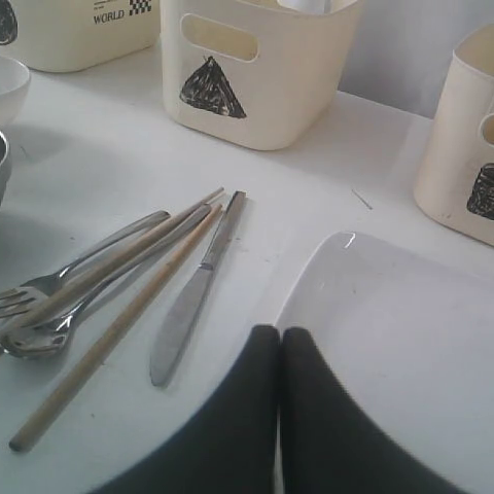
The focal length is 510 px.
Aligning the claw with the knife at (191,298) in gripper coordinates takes 6.2 cm left and 10.5 cm down.
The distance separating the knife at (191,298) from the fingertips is 25.5 cm.
